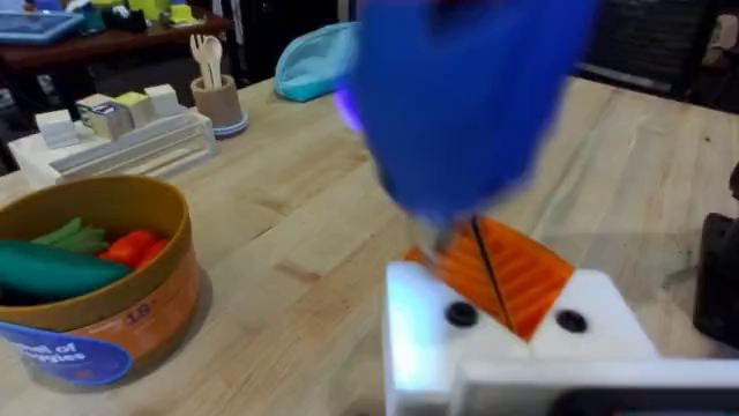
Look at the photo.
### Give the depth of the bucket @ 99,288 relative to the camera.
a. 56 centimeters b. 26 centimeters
b

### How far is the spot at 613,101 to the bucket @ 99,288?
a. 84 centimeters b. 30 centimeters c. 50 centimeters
a

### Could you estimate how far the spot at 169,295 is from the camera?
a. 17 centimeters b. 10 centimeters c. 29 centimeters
c

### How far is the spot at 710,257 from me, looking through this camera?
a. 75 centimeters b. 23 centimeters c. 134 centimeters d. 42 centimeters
d

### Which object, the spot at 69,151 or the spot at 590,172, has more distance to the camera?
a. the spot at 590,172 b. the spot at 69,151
a

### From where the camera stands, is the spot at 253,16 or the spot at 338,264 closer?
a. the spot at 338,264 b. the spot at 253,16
a

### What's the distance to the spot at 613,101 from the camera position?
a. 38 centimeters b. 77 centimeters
b

